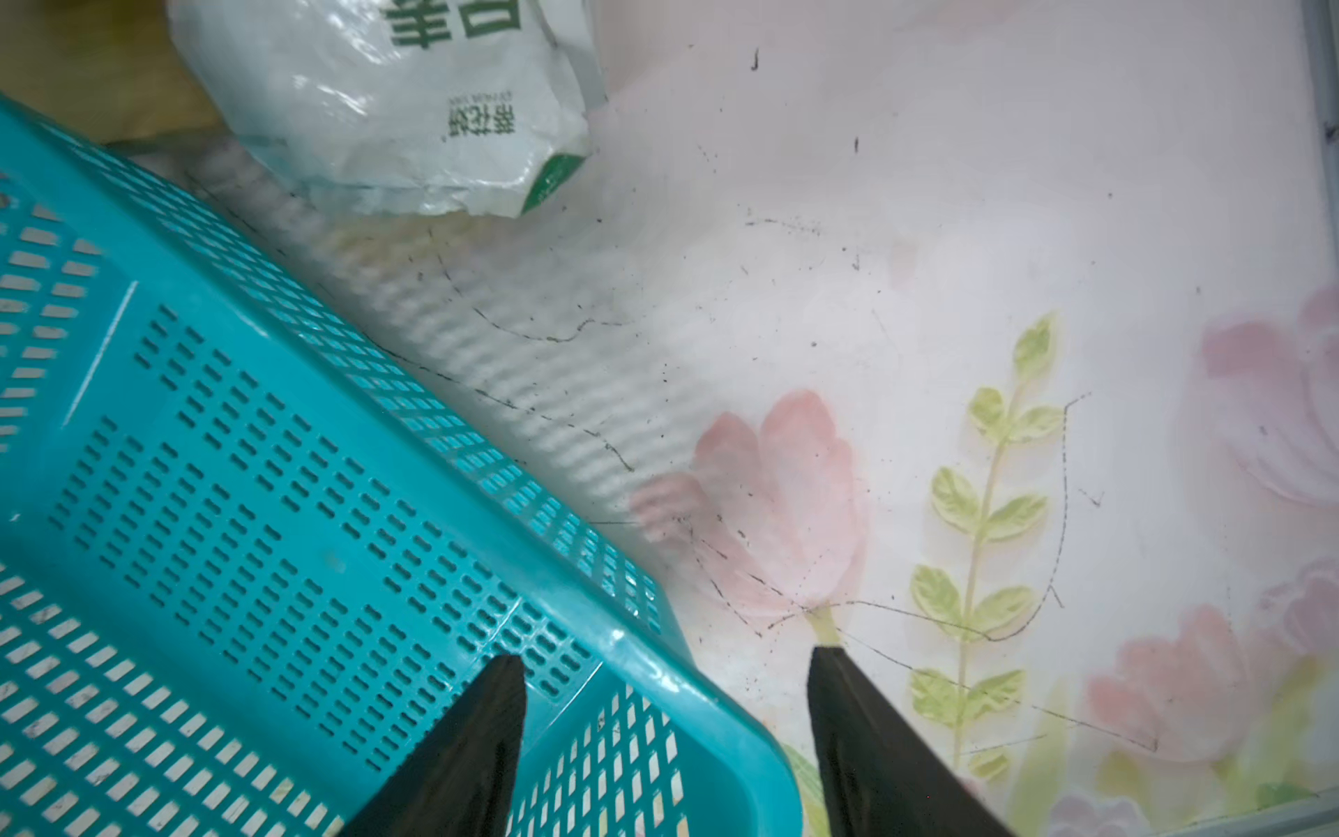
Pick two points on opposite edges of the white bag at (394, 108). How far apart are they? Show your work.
Physical size ≈ 11.9 cm
Endpoints: (220, 108), (584, 108)
Apparent size = 584 - 220 = 364 px
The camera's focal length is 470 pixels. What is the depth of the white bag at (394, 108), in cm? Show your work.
Depth = focal length × physical size / apparent size = 470 × 11.9 / 364 = 15.4 cm
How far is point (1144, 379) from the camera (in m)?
0.202
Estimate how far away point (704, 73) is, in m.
0.191
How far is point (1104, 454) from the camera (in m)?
0.208
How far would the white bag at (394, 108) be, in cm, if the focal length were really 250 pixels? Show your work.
Depth = focal length × physical size / apparent size = 250 × 11.9 / 364 = 8.2 cm
